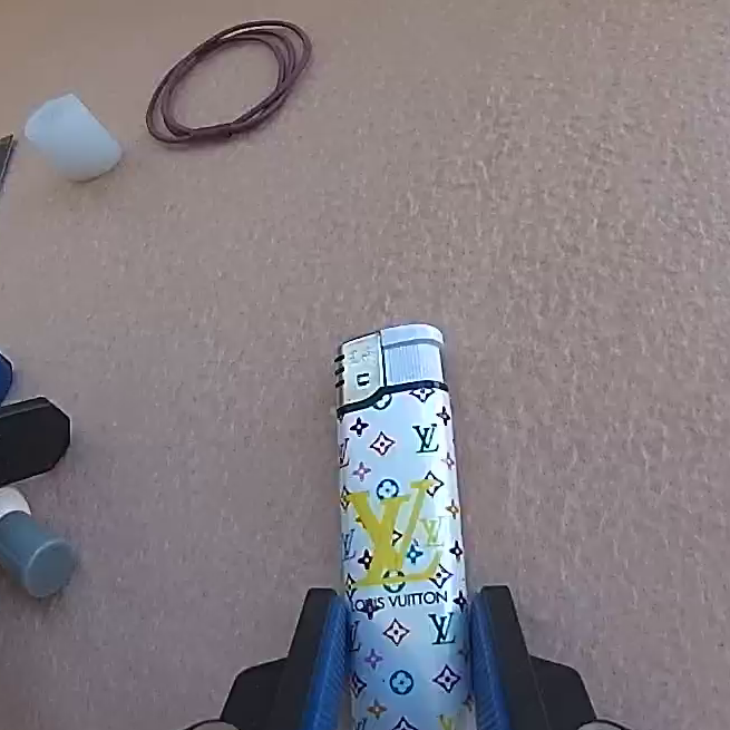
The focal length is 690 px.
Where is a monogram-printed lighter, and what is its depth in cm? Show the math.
Position in the image: (399, 470)
Opposite edges: (341, 540), (460, 533)
Apparent size = sqrt((460 - 341)**2 + (540 - 533)**2) = 119 px
Actual size ~ 2.2 cm
Distance = focal length * actual size / apparent size = 690 * 2.2 / 119 = 12.8 cm
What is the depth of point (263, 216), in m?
0.170
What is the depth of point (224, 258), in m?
0.169
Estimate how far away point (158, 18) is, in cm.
21.9
